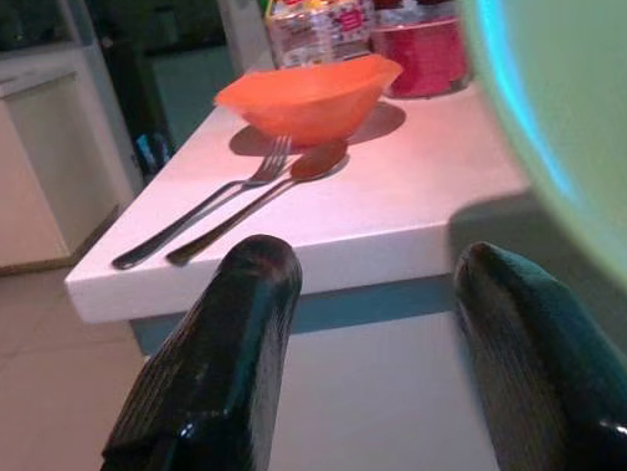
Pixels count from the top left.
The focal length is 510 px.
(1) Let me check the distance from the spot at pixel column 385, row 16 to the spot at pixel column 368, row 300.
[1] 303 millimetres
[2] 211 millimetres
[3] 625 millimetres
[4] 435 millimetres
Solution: 4
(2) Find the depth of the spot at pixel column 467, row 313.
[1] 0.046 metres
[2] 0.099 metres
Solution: 2
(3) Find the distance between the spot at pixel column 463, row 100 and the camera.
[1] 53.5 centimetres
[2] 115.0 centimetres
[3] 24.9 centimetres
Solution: 1
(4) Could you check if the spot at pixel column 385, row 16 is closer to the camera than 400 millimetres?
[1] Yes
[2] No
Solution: 2
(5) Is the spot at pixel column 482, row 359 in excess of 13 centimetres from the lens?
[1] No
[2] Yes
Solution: 1
